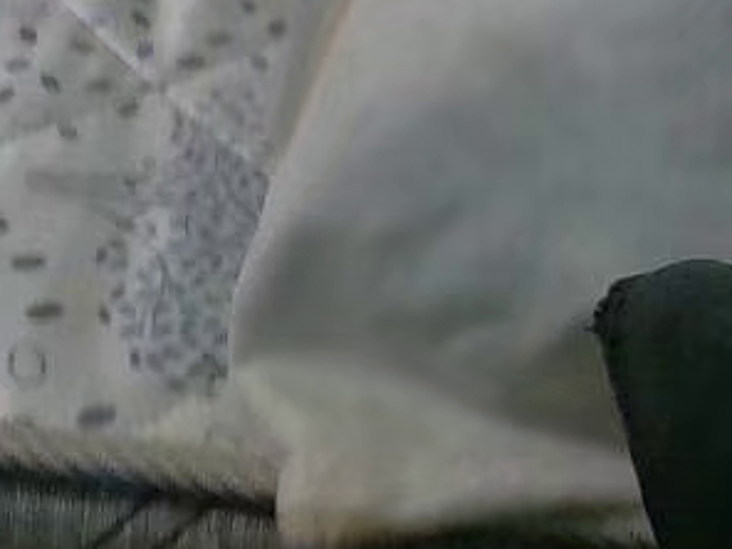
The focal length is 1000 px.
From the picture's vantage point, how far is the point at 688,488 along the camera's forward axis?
9.4 centimetres

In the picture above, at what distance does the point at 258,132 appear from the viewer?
0.29 meters

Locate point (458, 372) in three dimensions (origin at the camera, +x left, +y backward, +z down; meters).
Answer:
(-0.017, -0.194, 0.018)

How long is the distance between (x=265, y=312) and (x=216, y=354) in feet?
0.10

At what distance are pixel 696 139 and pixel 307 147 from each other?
69mm

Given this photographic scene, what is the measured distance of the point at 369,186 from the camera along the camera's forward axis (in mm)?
190

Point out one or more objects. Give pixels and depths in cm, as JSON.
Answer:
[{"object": "pillow", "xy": [693, 33], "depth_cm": 16.5}]

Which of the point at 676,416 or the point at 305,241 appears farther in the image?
the point at 305,241

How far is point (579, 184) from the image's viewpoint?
0.17m

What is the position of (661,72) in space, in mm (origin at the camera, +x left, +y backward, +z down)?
(-45, -167, -32)

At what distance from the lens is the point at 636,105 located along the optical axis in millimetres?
169

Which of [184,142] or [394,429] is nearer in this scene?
[394,429]

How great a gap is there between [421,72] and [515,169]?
2.4 centimetres

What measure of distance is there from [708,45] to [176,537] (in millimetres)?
133

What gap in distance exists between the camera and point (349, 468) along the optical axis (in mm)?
192

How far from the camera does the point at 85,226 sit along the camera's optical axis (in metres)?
0.25

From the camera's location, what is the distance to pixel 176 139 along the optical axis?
28.2 cm

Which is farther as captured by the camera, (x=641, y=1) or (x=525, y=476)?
(x=525, y=476)
